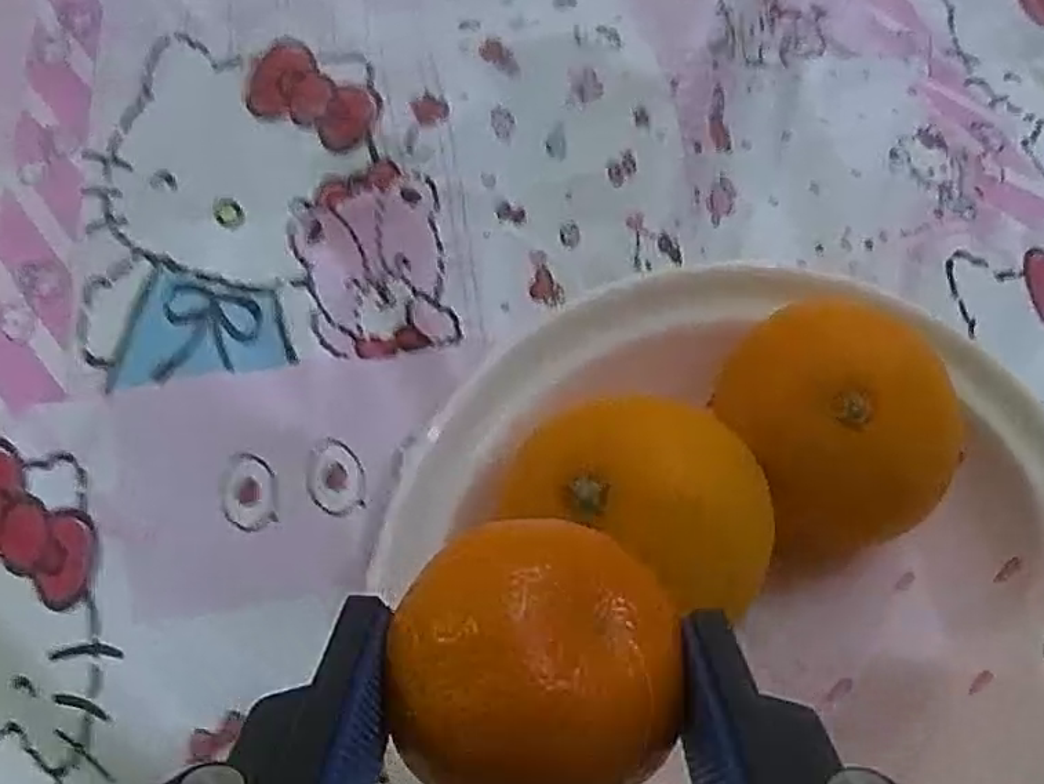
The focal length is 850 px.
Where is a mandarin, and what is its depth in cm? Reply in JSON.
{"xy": [538, 639], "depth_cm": 10.0}
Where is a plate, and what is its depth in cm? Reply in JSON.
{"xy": [959, 659], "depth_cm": 20.3}
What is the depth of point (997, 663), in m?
0.201
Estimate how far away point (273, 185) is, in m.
0.238
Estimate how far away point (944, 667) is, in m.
0.203
